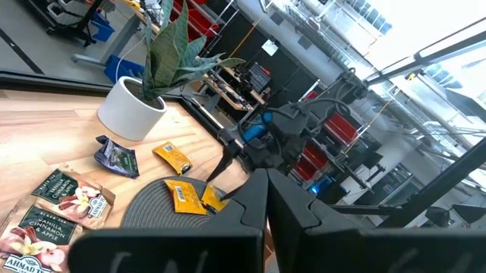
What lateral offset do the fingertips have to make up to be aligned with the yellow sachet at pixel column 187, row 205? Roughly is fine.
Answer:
10 cm left.
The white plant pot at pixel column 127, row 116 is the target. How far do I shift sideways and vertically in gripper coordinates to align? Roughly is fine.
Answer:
21 cm left, then 5 cm down.
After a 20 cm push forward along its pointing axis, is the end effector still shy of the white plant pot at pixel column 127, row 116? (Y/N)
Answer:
Y.
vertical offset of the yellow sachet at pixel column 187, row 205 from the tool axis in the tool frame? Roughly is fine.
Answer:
18 cm down.
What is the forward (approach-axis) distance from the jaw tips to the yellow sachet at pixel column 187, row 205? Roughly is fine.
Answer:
24 cm.
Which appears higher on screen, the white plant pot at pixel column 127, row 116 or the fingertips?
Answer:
The white plant pot at pixel column 127, row 116.
